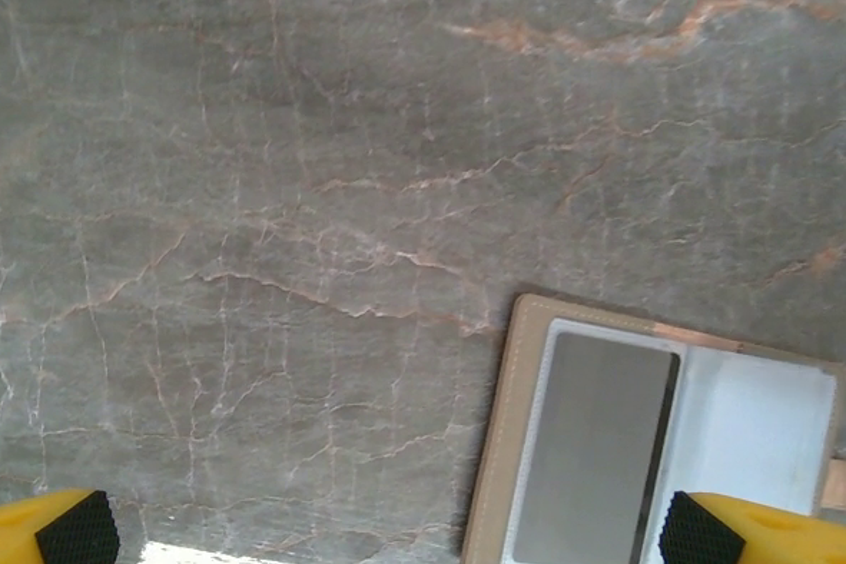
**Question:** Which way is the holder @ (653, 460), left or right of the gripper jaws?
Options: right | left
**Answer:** right

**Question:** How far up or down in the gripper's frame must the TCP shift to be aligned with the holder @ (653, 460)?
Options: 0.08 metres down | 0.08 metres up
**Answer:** 0.08 metres down

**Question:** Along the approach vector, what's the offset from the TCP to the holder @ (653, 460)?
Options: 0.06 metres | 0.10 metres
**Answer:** 0.10 metres

